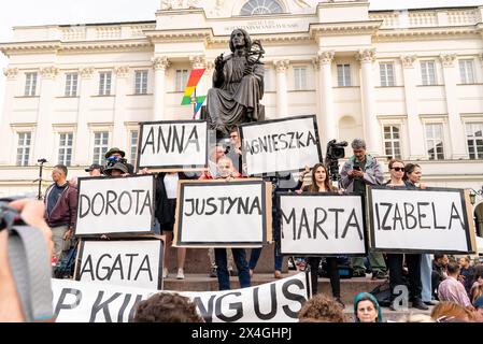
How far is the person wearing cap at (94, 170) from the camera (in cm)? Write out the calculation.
Endpoints: (84, 170), (102, 170)
True size ≈ 29.9 cm
Apparent size = 102 − 84 = 18 px
Focal length ≈ 410 px
Depth = focal length × true size / apparent size = 410 × 29.9 / 18 = 681.1 cm
